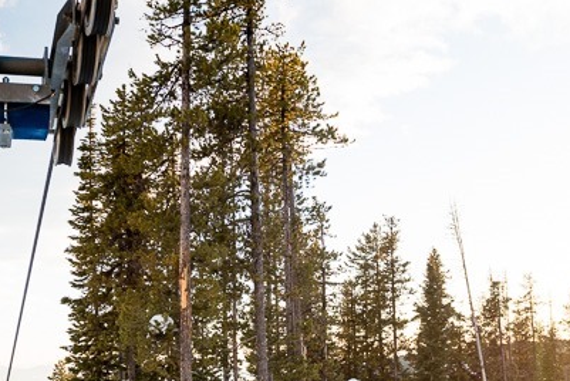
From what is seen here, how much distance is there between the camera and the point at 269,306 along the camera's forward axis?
82.5 ft

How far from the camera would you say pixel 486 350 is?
50.0 metres

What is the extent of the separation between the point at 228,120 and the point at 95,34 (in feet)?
41.9

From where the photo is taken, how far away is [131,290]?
18.3m

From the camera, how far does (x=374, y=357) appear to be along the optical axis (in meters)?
41.0

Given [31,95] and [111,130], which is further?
[111,130]

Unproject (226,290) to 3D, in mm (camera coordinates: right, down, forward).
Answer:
(-1387, 2380, 18463)

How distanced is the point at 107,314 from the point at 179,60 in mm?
7769

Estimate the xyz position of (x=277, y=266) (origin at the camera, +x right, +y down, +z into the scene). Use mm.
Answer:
(-238, 2374, 24374)

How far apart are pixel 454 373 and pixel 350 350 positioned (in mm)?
7032

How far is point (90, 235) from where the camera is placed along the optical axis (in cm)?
2272

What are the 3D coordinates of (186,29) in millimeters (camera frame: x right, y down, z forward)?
(-2174, -3500, 17523)

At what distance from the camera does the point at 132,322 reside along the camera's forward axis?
17.8 metres

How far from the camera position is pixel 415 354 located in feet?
135

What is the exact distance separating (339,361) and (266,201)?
2004cm

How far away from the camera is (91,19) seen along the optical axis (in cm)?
548

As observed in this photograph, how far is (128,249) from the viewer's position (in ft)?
73.6

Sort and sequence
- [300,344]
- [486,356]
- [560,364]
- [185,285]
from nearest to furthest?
[185,285]
[300,344]
[486,356]
[560,364]

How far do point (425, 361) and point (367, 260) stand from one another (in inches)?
239

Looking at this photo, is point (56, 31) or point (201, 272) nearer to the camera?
point (56, 31)

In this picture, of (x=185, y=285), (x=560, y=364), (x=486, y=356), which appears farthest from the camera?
(x=560, y=364)

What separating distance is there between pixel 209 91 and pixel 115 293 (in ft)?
21.9

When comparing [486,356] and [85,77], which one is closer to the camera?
[85,77]
